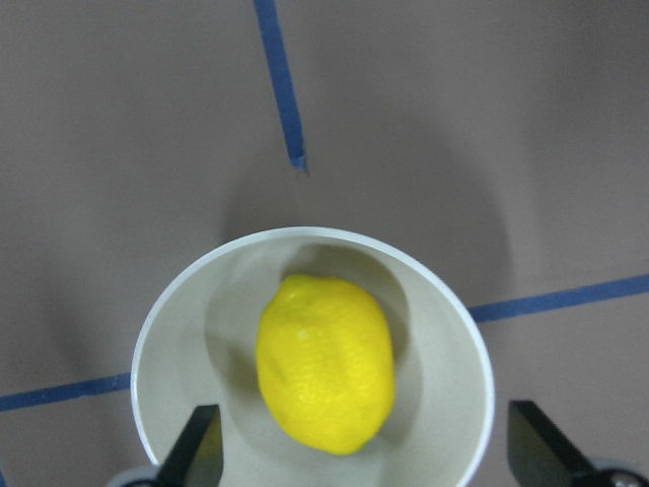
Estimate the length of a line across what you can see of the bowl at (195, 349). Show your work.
Real size ≈ 14.3 cm
Edge pixels: (134, 357), (488, 357)
Apparent size = 488 − 134 = 354 px
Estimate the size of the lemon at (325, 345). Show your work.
Real size ≈ 7.8 cm
Edge pixels: (325, 277), (325, 450)
Apparent size = 450 − 277 = 173 px
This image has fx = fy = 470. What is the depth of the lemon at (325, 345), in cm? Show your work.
Distance = focal length × real size ÷ apparent size = 470 × 7.8 ÷ 173 = 21.2 cm
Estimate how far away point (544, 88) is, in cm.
22.4
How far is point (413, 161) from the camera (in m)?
0.236
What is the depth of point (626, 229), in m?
0.237
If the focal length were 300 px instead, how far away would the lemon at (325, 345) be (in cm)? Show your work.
Distance = focal length × real size ÷ apparent size = 300 × 7.8 ÷ 173 = 13.5 cm
